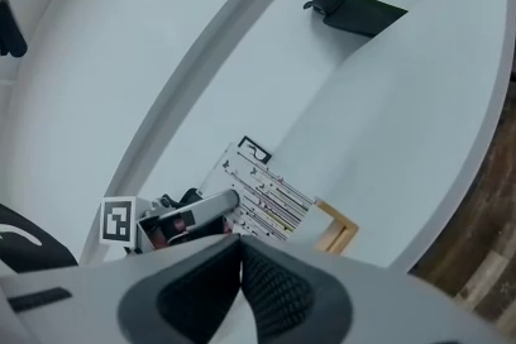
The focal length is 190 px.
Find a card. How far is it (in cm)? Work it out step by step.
Location: (268, 189)
Opposite edges: (214, 169), (292, 231)
Apparent size = √((292 − 214)² + (231 − 169)²) = 100 px
True size ≈ 13.5 cm
Depth = focal length × true size / apparent size = 190 × 13.5 / 100 = 25.6 cm
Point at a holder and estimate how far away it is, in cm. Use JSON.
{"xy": [335, 228], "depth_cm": 20.9}
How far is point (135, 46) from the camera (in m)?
0.940
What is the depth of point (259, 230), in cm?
23.9
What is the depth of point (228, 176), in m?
0.258
